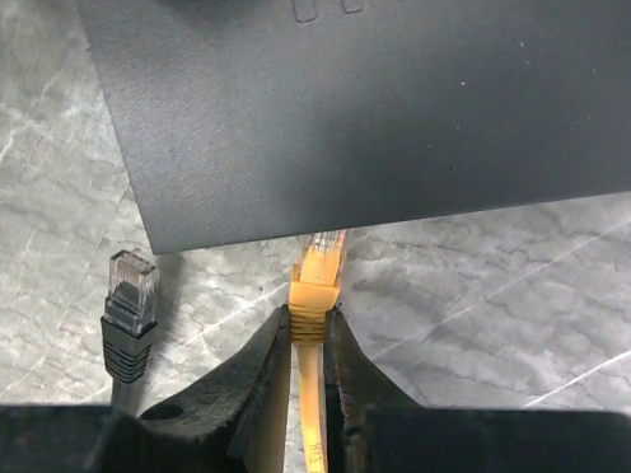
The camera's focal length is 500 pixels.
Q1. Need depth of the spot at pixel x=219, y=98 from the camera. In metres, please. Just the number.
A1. 0.112

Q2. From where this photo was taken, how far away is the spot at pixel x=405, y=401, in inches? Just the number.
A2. 3.1

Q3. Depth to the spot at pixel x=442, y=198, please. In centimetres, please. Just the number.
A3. 11.1

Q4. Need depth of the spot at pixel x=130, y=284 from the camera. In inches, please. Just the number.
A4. 5.3

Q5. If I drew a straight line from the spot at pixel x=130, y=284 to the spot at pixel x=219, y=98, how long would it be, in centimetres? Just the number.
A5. 5.7

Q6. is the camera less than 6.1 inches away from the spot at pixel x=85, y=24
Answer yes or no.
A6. yes

